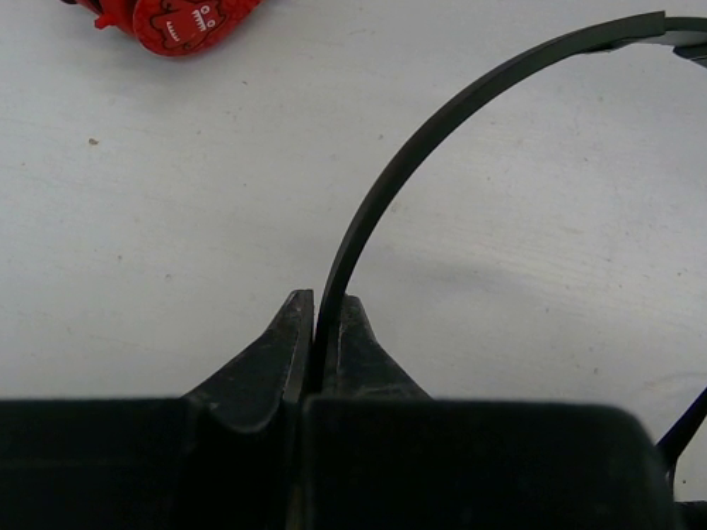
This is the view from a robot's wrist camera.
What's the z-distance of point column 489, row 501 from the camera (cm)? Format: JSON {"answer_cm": 3.1}
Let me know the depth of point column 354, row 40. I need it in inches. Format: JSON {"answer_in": 13.7}
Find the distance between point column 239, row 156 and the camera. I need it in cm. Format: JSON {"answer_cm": 34.5}
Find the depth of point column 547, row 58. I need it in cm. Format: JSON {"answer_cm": 10.6}
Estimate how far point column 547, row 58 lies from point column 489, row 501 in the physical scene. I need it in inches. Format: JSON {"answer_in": 3.8}
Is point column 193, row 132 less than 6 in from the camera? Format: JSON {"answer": false}
